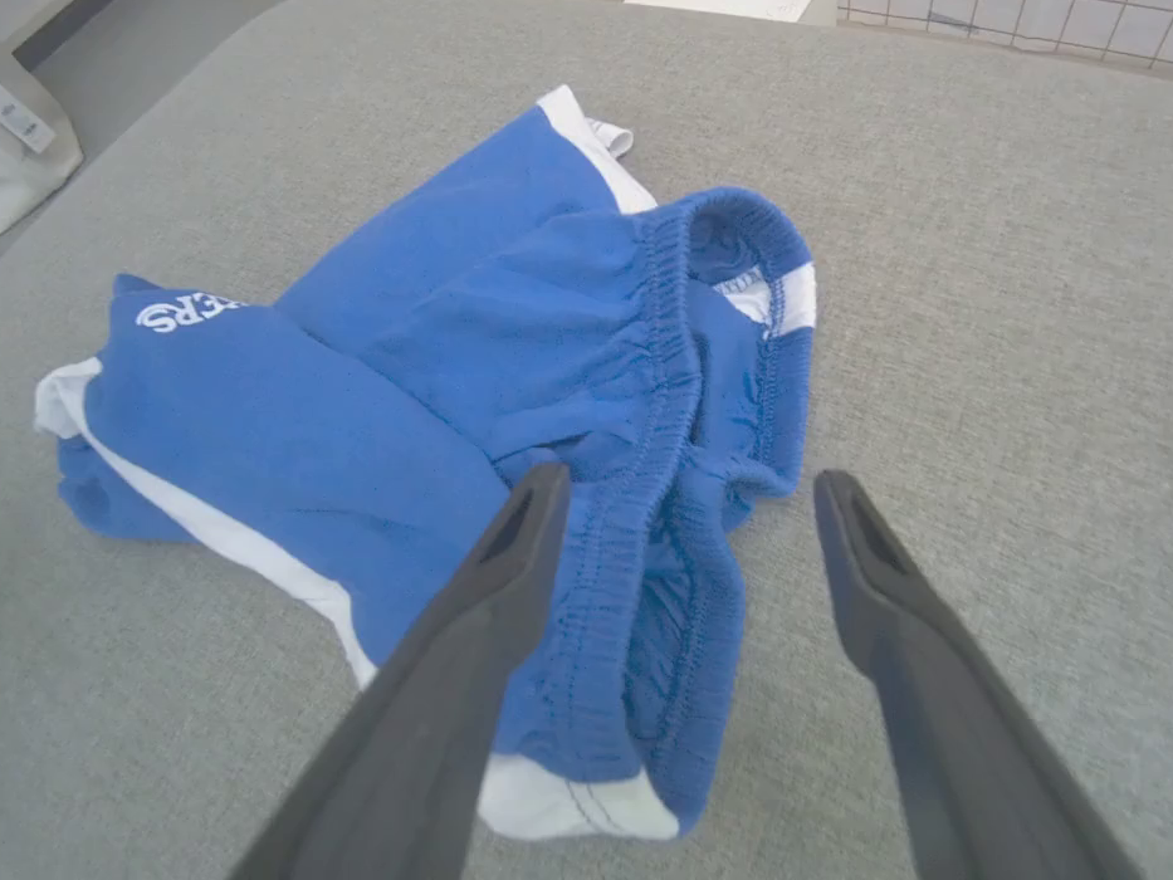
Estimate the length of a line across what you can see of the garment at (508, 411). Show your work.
True size ≈ 16.1 cm
Endpoints: (340, 638), (662, 206)
Apparent size = √((662 - 340)² + (638 - 206)²) = 539 px
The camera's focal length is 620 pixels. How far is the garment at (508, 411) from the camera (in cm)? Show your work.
Distance = focal length · true size / apparent size = 620 · 16.1 / 539 = 18.5 cm
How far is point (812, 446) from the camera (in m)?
0.196
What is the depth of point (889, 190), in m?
0.242
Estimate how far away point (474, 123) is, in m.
0.306
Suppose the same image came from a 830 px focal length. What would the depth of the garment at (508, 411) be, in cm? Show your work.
Distance = focal length · true size / apparent size = 830 · 16.1 / 539 = 24.8 cm
